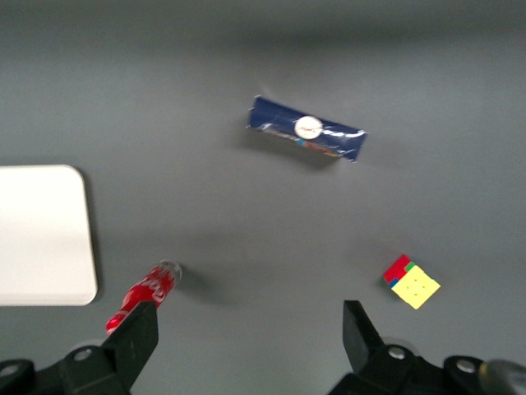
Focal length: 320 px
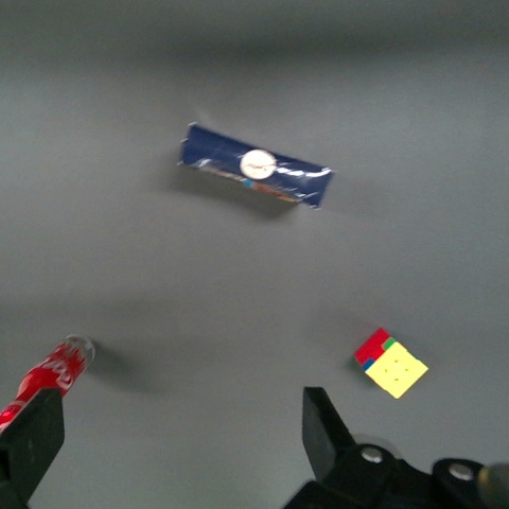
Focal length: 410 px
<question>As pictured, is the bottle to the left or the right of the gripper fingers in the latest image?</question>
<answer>left</answer>
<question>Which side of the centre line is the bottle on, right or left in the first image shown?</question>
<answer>left</answer>
